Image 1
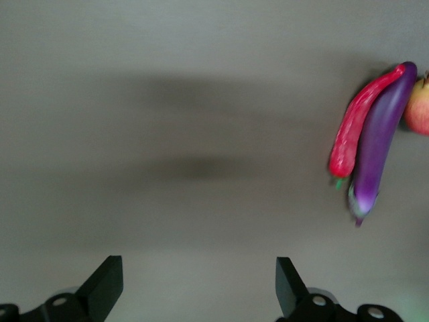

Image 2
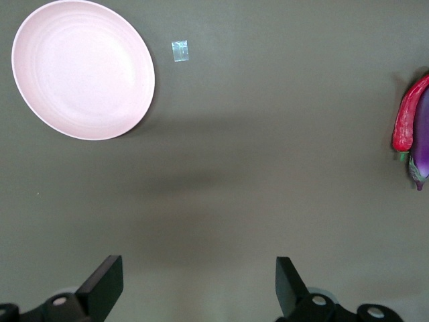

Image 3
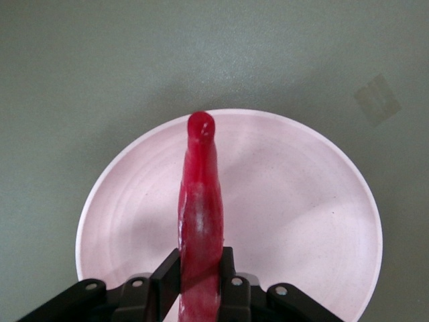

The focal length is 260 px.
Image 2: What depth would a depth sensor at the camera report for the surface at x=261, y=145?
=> Around 0.485 m
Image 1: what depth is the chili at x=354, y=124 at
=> Around 0.347 m
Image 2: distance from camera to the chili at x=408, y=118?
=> Around 0.488 m
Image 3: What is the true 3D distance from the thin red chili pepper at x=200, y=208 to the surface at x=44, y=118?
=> Around 0.125 m
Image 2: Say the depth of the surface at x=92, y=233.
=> Around 0.494 m
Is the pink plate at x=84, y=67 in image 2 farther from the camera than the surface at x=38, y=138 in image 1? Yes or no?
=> Yes
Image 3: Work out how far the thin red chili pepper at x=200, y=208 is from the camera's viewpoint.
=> Around 0.130 m
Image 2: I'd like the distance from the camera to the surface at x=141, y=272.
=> Around 0.537 m
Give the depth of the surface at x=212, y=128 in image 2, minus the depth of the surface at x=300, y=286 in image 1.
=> 0.346 m
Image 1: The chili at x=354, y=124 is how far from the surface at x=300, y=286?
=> Around 0.294 m
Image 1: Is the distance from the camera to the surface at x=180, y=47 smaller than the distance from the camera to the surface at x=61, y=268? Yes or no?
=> Yes
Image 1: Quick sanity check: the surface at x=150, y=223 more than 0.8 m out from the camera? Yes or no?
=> No
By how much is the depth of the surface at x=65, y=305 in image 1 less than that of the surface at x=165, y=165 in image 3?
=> 0.067 m
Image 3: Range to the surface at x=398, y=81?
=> Around 0.171 m
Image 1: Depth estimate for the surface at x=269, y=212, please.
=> Around 0.411 m
